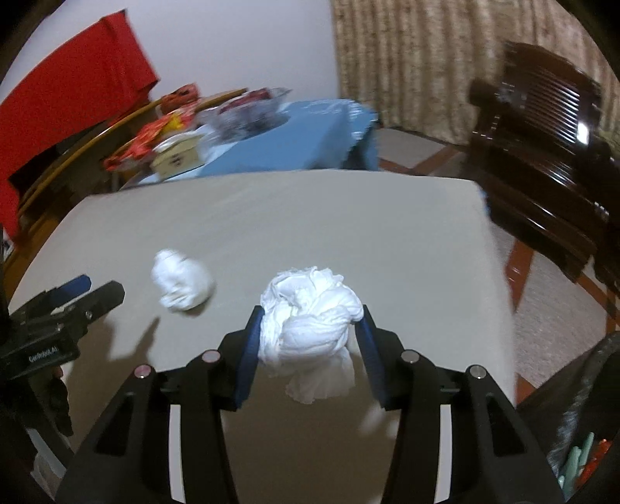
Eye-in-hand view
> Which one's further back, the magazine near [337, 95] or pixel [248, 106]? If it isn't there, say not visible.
not visible
> Give a pixel on any tabletop, and its distance along the optical axis in cm. If it isn't there, say not visible.
[349, 232], 23.4 centimetres
> depth of pixel [229, 192]
Answer in cm.
32.9
> Pixel [278, 67] is further than the loose tissue near [182, 285] by how much? Answer in cm. If it isn't there, say not visible.
129.8
